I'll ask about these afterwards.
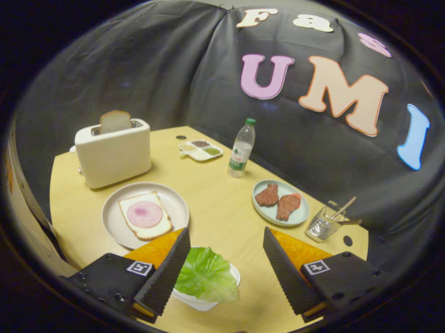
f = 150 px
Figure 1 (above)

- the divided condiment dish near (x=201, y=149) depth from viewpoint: 65 centimetres
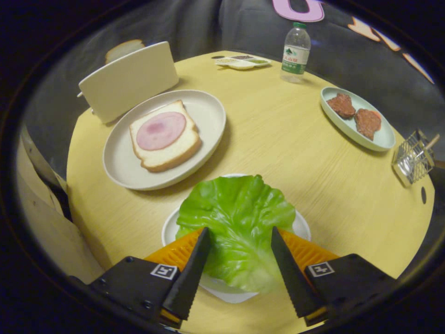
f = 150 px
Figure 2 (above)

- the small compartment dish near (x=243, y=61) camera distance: 38 centimetres
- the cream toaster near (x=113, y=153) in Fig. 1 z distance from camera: 32 centimetres
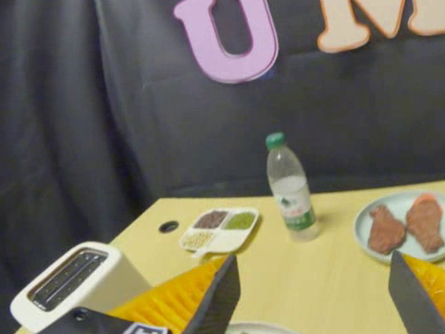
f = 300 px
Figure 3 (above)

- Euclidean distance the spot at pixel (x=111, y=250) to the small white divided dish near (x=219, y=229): 30 centimetres
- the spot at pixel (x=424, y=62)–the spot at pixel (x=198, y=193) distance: 78 centimetres
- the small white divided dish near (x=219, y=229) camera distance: 65 centimetres
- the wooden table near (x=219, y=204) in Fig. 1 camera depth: 42 centimetres
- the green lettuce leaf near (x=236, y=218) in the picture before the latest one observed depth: 14 centimetres
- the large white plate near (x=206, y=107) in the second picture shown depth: 24 centimetres
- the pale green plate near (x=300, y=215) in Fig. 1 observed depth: 40 centimetres
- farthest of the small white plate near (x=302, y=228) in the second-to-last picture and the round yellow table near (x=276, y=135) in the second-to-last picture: the round yellow table
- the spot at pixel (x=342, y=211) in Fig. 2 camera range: 15 centimetres
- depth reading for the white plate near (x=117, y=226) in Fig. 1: 25 centimetres
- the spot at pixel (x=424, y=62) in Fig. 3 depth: 49 centimetres
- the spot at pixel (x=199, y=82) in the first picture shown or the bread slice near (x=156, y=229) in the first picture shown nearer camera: the bread slice near (x=156, y=229) in the first picture shown
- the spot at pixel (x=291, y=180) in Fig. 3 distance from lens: 50 centimetres
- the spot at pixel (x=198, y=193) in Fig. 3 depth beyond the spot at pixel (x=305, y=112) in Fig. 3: 30 centimetres
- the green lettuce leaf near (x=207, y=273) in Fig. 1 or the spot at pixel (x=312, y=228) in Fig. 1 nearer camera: the green lettuce leaf near (x=207, y=273) in Fig. 1
